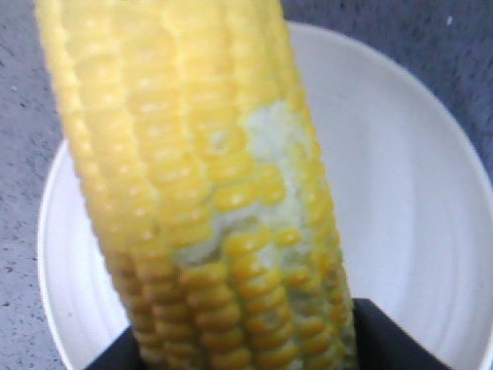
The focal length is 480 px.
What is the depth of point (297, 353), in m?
0.086
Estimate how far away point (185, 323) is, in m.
0.082
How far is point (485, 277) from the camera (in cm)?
17.6
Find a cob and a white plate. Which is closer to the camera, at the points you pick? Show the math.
Cob: at (184, 111), depth ≈ 7.3 cm
White plate: at (417, 211), depth ≈ 18.7 cm
Compare the depths: 7.3 < 18.7
Closer: cob
